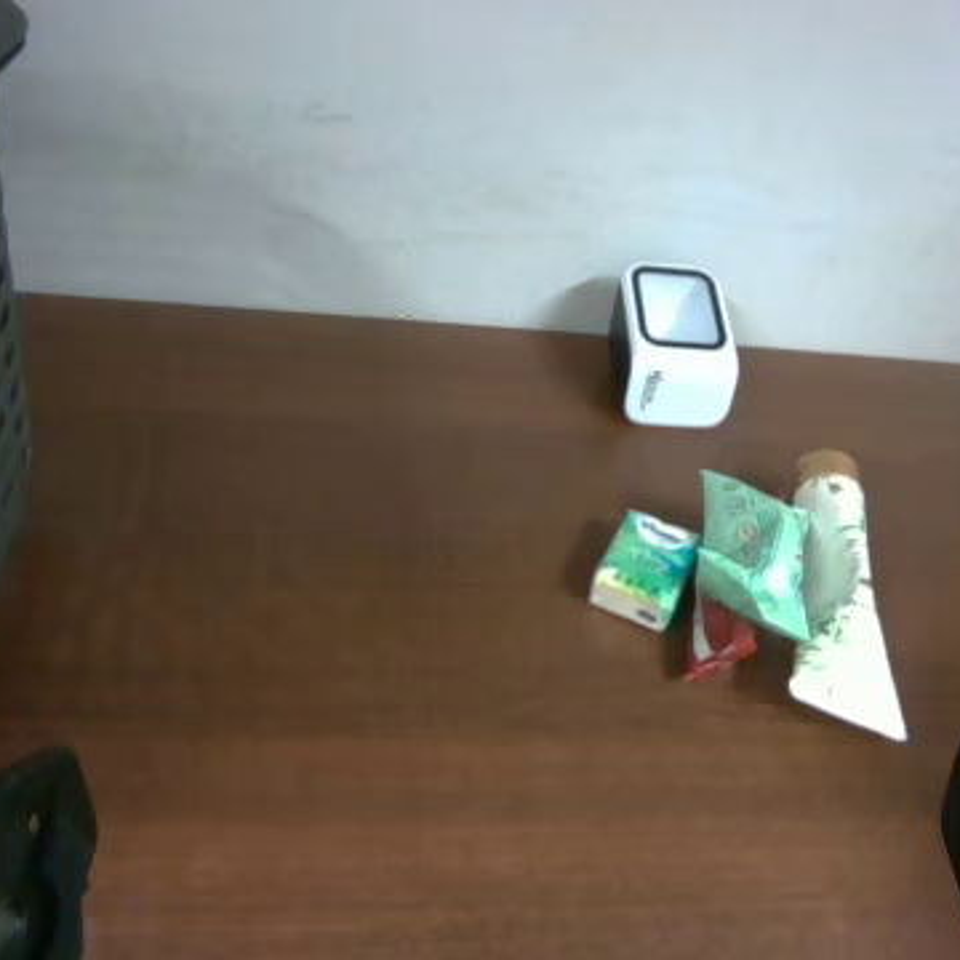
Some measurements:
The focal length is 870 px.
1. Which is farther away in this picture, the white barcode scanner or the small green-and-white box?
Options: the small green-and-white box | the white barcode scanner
the white barcode scanner
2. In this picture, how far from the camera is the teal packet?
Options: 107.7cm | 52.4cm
52.4cm
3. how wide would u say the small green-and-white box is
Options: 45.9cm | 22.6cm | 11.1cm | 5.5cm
5.5cm
